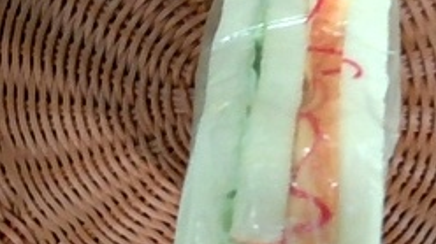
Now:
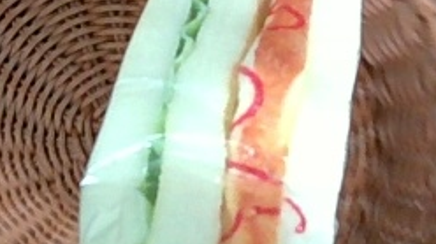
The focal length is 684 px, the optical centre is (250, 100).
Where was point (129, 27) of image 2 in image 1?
out of view
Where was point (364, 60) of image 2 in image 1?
out of view
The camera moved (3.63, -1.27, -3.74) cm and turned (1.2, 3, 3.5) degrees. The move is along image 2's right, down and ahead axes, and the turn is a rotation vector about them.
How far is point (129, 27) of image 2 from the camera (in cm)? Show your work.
Same point in image 1: out of view, so can't triangulate
Depth ≈ 29.5 cm
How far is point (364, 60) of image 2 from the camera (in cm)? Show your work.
Same point in image 1: out of view, so can't triangulate
Depth ≈ 29.8 cm
